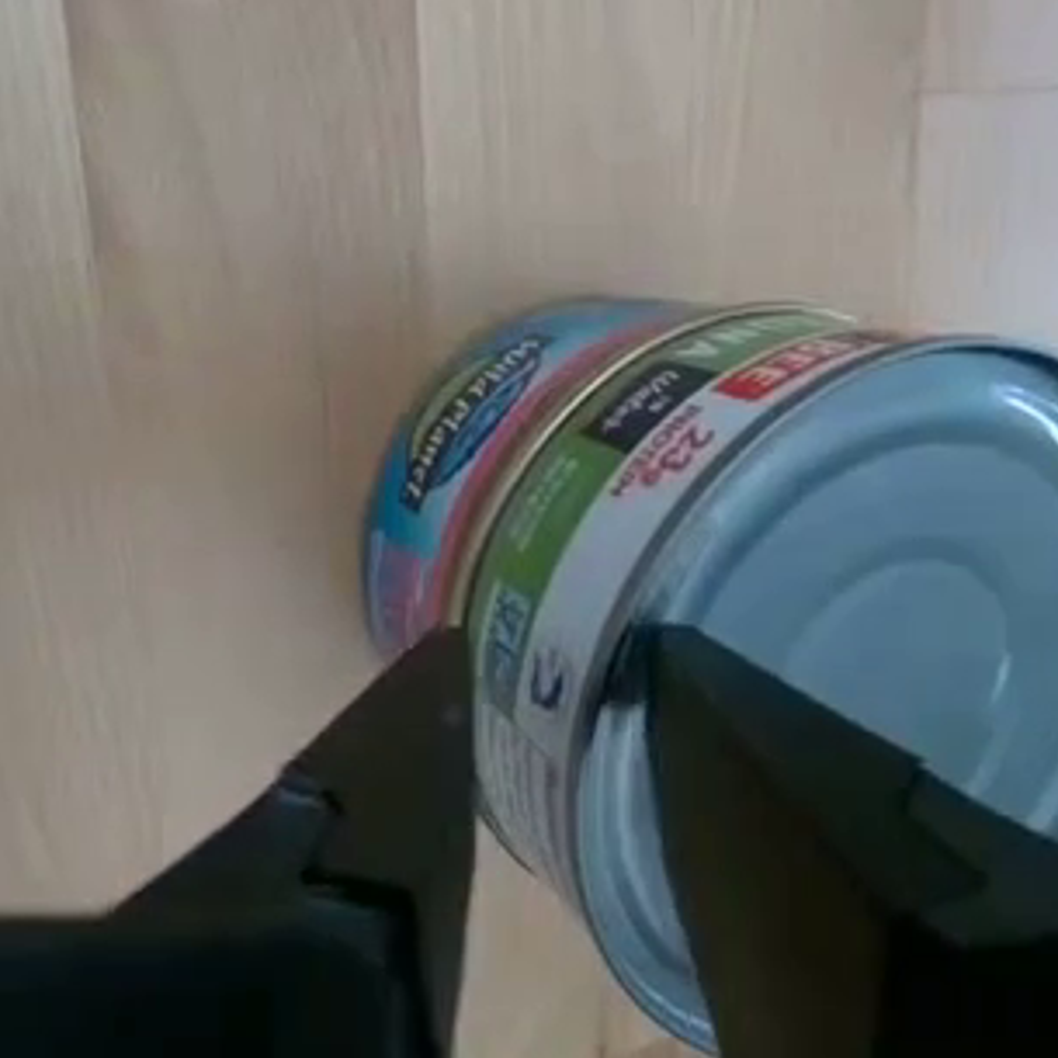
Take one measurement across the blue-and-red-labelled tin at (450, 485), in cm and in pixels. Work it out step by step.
True span ≈ 5.4 cm
Edges: (365, 591), (602, 300)
Apparent span = √((602 - 365)² + (591 - 300)²) = 375 px
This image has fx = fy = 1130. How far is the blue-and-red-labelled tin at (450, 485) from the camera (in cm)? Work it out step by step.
Depth = focal length × true span / apparent span = 1130 × 5.4 / 375 = 16.3 cm
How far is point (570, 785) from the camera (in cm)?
11.2
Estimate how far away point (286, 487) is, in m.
0.166
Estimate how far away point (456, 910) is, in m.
0.087
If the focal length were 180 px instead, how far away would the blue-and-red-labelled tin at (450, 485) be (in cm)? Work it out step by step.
Depth = focal length × true span / apparent span = 180 × 5.4 / 375 = 2.6 cm
